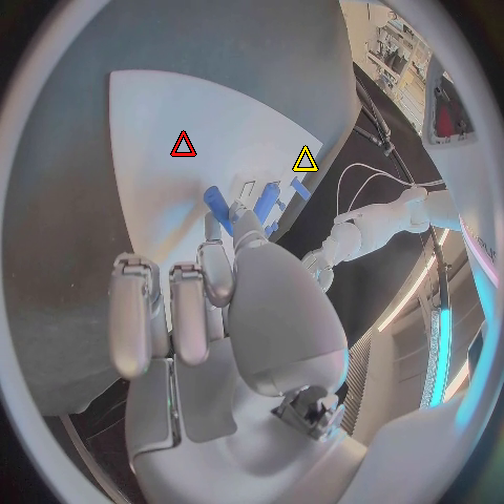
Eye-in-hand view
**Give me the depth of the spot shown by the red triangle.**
About 7.9 centimeters.

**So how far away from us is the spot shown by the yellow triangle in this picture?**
About 25.7 centimeters.

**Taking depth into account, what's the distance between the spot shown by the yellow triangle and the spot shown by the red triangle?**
About 26.3 centimeters.

